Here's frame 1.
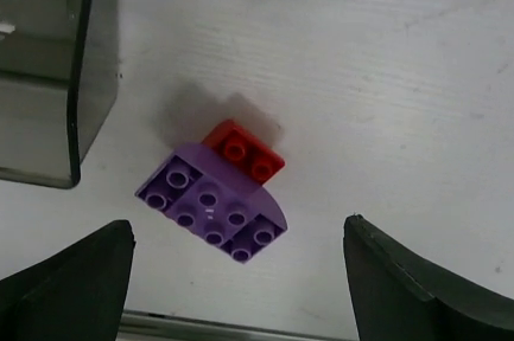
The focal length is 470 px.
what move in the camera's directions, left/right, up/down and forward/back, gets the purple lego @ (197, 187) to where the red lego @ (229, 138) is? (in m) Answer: right by 0.013 metres, up by 0.021 metres, forward by 0.013 metres
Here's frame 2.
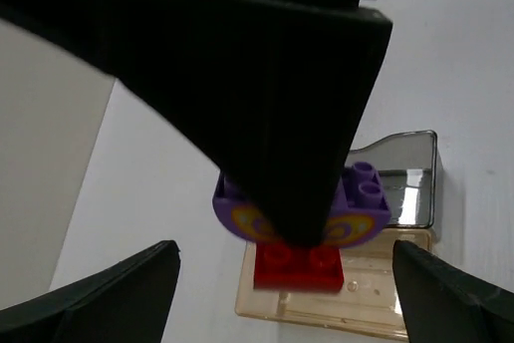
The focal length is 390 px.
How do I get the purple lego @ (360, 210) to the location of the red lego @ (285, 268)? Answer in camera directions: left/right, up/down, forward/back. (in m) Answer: left by 0.025 metres, down by 0.020 metres, forward by 0.003 metres
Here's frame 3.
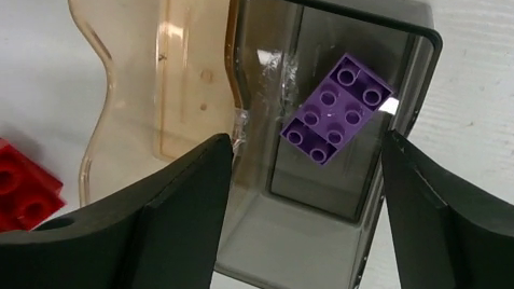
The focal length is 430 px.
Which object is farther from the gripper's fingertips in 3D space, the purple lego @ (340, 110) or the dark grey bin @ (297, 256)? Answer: the dark grey bin
